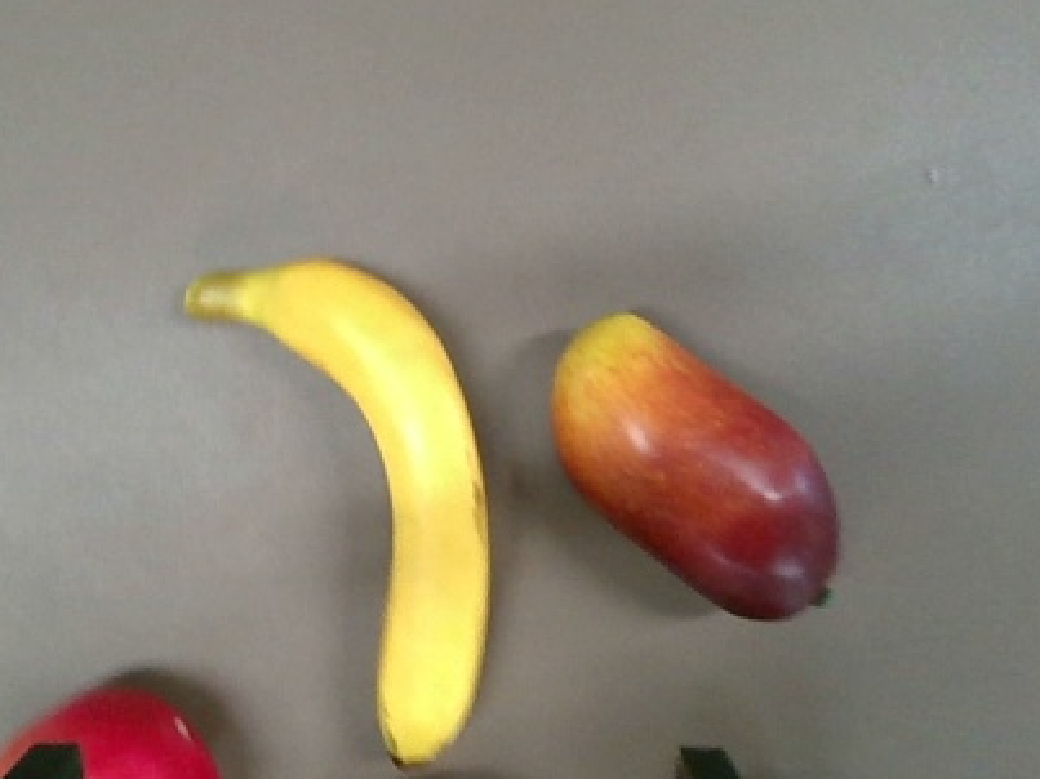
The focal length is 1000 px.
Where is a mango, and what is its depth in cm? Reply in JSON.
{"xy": [692, 468], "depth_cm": 32.2}
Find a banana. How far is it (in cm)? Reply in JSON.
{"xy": [409, 463], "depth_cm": 33.6}
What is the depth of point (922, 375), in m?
0.38
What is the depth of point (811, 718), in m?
0.39
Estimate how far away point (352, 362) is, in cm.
33.8
